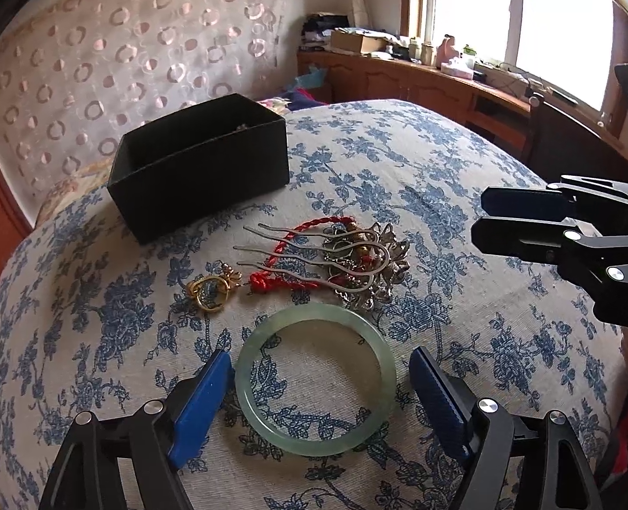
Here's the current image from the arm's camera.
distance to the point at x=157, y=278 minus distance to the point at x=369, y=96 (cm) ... -132
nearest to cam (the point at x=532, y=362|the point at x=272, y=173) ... point at x=532, y=362
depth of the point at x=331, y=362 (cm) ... 12
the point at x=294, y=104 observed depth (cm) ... 123
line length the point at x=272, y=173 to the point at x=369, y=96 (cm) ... 163
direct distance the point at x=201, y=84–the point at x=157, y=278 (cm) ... 206
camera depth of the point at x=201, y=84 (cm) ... 158
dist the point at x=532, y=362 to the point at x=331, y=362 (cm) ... 12
